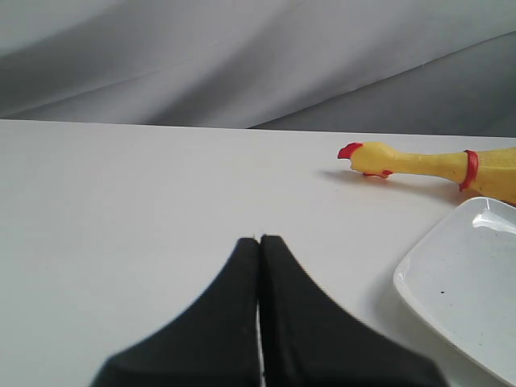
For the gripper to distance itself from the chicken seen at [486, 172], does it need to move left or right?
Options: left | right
left
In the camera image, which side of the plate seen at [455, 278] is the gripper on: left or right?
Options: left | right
left
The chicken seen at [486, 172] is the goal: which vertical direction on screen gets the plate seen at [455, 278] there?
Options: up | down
up
